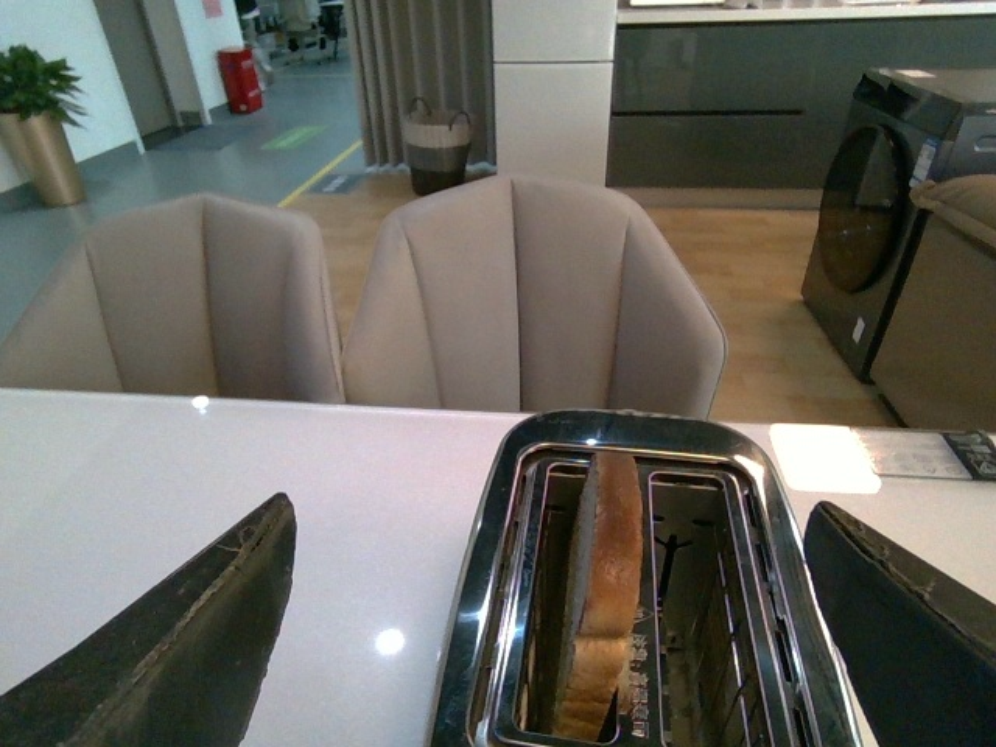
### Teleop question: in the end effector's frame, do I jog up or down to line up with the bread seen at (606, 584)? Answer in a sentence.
In gripper coordinates, the vertical direction toward the bread seen at (606, 584) is down.

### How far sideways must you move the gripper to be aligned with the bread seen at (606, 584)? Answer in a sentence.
The lateral offset of the bread seen at (606, 584) from the gripper fingertips is 3.0 cm to the right.

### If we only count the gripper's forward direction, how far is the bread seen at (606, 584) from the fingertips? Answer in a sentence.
The remaining forward travel before the fingers are even with the bread seen at (606, 584) is 7.9 cm.

